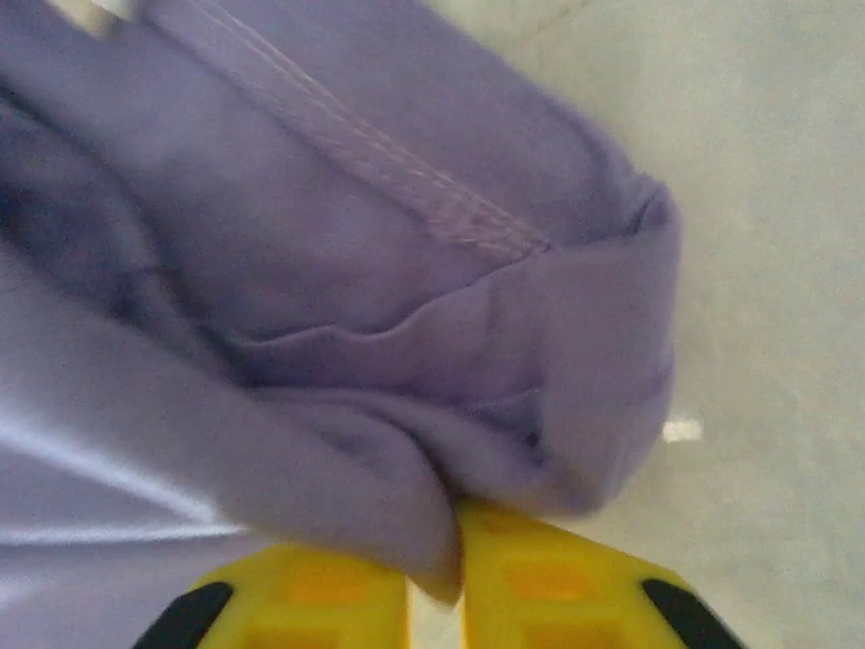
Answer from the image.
Q1. fingertips to the T-shirt at (406, 271), forward component along the approach axis only? A rough figure will do.
A1. around 10 millimetres

Q2. Need to align with the T-shirt at (406, 271): what's my horizontal and vertical correction? A rough figure will do.
A2. left by 5 millimetres; up by 44 millimetres

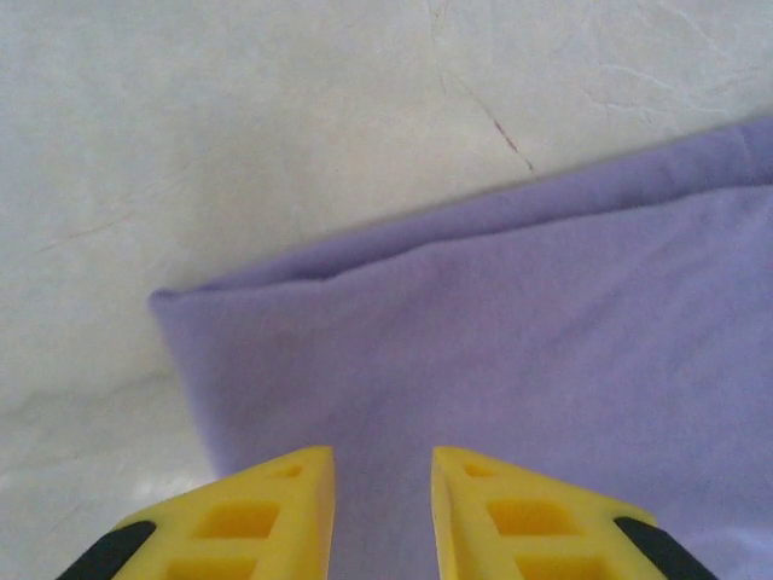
Q3. fingertips to the smooth cloth at (507, 351), forward component along the approach axis only? A rough figure will do.
A3. around 52 millimetres

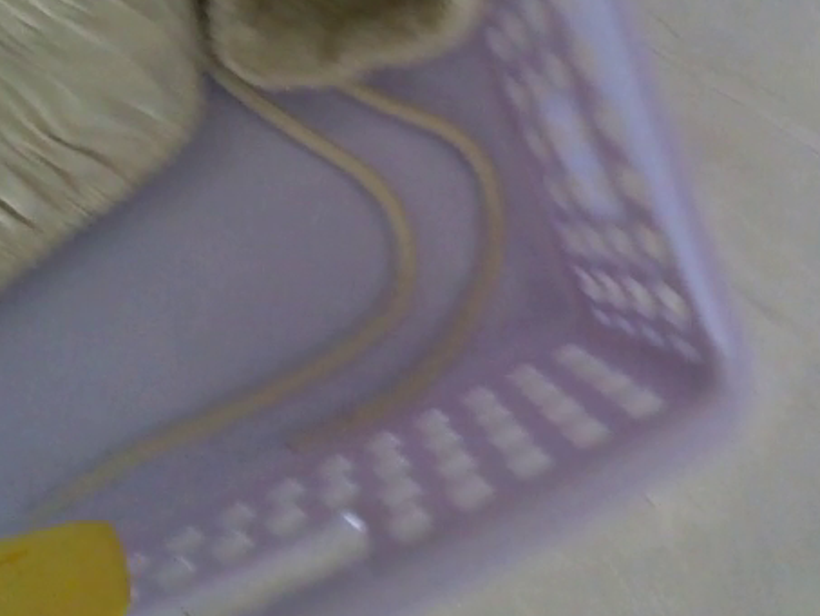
Q4. fingertips to the lavender perforated plastic basket at (576, 216), forward component along the approach axis only? A rough figure will do.
A4. around 129 millimetres

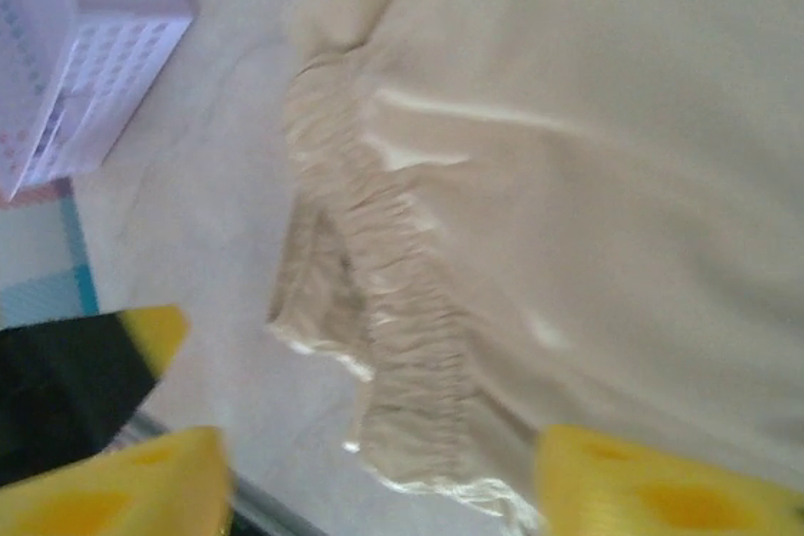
Q5. fingertips to the gathered elastic waistband at (391, 313), forward component along the approach axis only? A rough figure will do.
A5. around 139 millimetres

